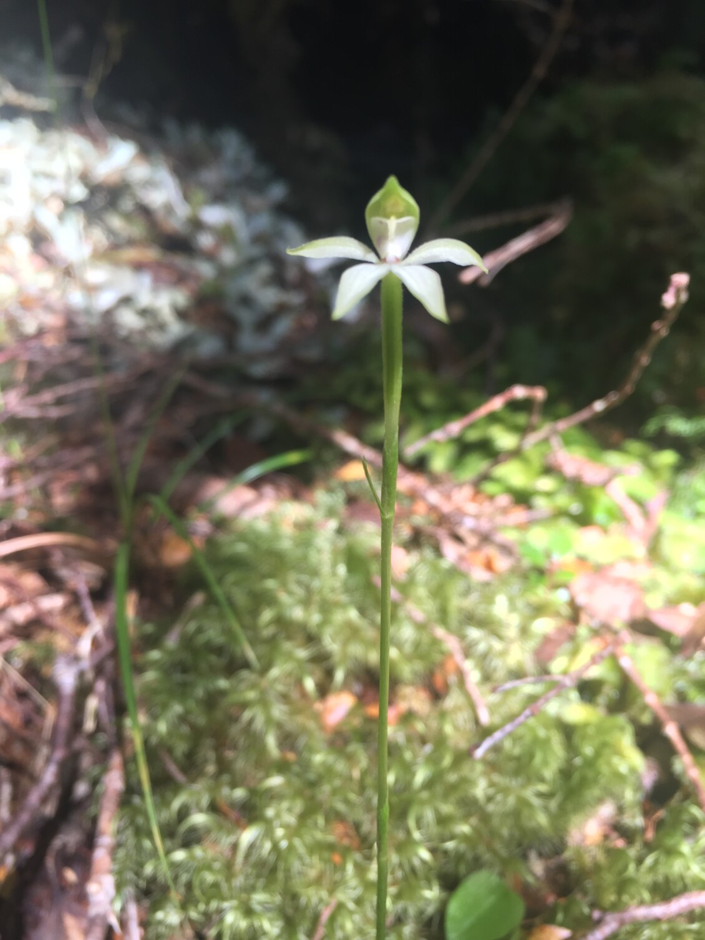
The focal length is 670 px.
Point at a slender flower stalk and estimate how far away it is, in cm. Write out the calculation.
Pixel: (354, 289)
Edge pixels: (377, 937), (394, 181)
Size in pixels = √((394 - 377)² + (937 - 181)²) = 756 px
Physical size ≈ 7.6 cm
Depth = focal length × physical size / size in pixels = 670 × 7.6 / 756 = 6.7 cm
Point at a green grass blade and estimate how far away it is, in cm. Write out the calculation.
Pixel: (133, 702)
Edge pixels: (122, 541), (176, 897)
Size in pixels = √((176 - 122)² + (897 - 541)²) = 360 px
Physical size ≈ 5.6 cm
Depth = focal length × physical size / size in pixels = 670 × 5.6 / 360 = 10.4 cm
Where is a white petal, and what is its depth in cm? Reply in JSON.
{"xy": [335, 249], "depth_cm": 6.8}
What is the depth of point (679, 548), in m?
0.142
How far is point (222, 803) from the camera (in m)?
0.114
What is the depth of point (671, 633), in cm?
13.3
